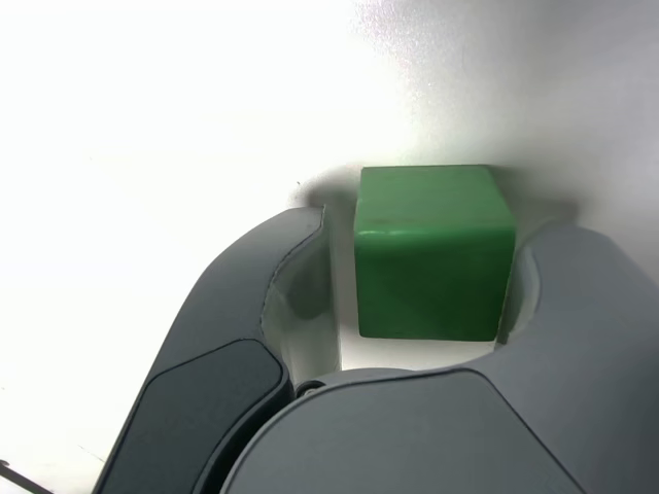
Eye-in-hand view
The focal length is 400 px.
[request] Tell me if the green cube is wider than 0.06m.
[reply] No
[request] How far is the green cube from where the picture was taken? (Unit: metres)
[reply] Depth: 0.098m.
